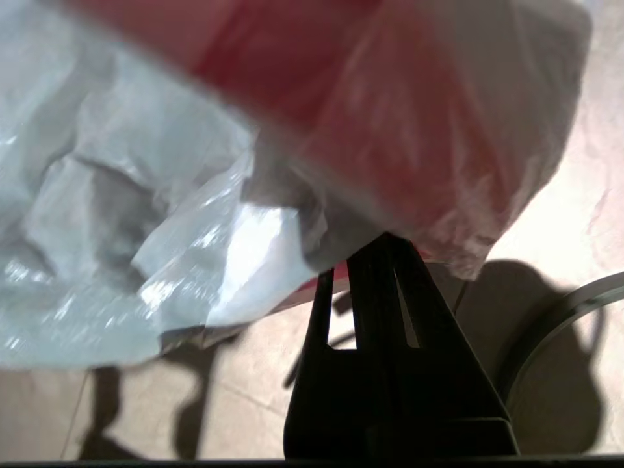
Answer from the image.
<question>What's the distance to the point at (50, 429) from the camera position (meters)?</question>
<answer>The point at (50, 429) sits about 0.467 meters away.</answer>
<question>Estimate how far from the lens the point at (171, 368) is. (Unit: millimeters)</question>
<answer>Roughly 418 millimeters.</answer>
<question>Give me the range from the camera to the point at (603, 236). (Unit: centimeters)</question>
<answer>Looks like 30.5 centimeters.</answer>
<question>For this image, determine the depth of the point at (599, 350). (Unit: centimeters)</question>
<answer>It's 31.3 centimeters away.</answer>
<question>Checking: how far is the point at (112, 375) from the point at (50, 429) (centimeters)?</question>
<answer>About 10.9 centimeters.</answer>
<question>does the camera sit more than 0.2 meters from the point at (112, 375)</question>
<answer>Yes.</answer>
